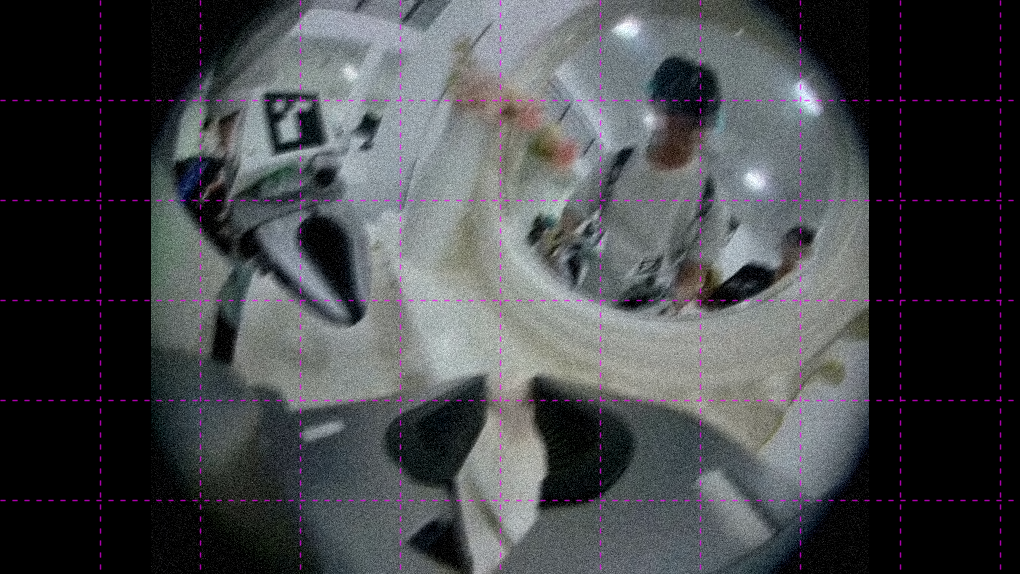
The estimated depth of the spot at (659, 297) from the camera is 24.0 cm.
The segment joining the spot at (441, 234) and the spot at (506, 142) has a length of 19.4 cm.
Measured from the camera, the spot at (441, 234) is 25.1 cm away.
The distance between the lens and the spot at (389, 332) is 24.6 cm.
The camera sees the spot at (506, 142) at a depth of 23.3 cm.
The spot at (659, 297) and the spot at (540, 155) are 32.8 cm apart.
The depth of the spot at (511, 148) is 24.6 cm.
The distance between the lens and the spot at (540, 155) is 25.0 cm.
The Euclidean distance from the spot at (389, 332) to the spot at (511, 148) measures 38.2 cm.
